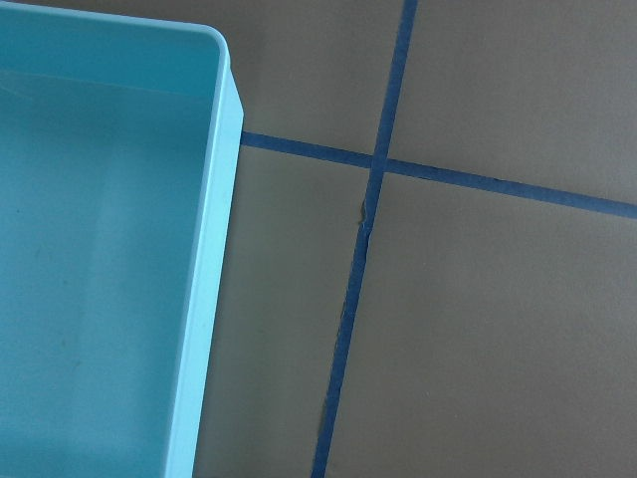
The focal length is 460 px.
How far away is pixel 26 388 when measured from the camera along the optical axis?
1.130 ft

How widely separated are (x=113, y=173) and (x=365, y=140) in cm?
19.0

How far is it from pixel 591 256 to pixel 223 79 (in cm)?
28.8

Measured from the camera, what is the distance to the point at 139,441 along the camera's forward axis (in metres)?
0.343

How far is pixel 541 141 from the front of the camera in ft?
1.120

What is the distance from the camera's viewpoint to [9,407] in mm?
345

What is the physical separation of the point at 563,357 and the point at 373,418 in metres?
0.148

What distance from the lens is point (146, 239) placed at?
1.128 feet

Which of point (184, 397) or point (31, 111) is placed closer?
point (184, 397)

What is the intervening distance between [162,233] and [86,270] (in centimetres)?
6.4

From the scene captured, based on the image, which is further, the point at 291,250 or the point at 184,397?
the point at 291,250

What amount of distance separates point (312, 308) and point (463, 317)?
0.113 m

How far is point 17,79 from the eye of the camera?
346 mm

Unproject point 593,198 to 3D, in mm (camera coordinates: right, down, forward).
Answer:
(203, -29, 341)

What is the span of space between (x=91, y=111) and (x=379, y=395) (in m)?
0.304

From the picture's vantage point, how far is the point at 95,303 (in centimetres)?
34.4

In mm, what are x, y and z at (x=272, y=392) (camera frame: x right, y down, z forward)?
(-36, 116, 344)

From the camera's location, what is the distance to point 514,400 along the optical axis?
0.341m

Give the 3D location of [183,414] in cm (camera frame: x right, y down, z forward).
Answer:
(-8.0, 10.5, 27.2)

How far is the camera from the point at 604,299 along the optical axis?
34.0 centimetres
